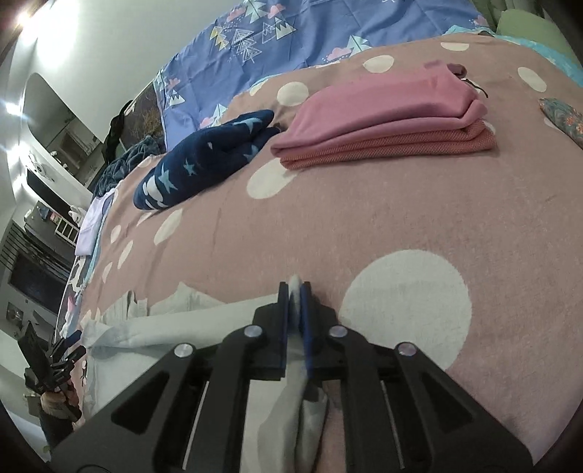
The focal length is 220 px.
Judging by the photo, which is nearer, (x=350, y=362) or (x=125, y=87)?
(x=350, y=362)

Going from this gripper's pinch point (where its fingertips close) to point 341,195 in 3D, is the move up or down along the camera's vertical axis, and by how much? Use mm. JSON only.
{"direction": "up", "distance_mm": 62}

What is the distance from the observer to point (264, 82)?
51.3cm

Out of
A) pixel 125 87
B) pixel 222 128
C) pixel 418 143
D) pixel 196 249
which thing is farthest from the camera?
pixel 125 87

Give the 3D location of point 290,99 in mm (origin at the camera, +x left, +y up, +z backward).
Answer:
(1, 274, -411)

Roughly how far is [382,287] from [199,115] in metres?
1.011

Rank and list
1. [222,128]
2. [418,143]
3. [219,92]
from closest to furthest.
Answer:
1. [418,143]
2. [222,128]
3. [219,92]

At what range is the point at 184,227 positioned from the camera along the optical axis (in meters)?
0.262

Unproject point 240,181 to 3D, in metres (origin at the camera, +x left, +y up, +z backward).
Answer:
(0.059, 0.059, -0.255)

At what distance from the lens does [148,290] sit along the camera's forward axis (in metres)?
0.238

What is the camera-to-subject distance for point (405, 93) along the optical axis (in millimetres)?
146

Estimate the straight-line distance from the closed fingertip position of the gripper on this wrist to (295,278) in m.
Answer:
0.009

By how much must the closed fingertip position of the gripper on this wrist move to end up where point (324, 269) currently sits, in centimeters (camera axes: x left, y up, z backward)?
(-1.9, 1.3, -0.6)

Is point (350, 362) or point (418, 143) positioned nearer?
point (350, 362)

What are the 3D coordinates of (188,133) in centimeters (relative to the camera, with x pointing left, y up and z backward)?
(43.4, 41.5, -82.0)

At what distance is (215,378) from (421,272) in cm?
10.6

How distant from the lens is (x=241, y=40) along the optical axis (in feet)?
2.114

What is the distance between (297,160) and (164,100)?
1.072 m

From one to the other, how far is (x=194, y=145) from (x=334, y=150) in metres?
0.226

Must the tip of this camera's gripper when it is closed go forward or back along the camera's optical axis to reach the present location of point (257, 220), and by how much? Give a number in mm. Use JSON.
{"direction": "forward", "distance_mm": 65}

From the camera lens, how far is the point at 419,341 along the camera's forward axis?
8.5 cm

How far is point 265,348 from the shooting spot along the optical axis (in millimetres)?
76

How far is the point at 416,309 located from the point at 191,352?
0.102 m

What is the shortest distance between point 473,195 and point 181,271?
26.5cm

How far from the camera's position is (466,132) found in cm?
11.5

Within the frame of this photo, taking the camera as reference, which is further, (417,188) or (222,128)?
(222,128)

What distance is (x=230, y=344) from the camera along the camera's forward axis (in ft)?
0.236
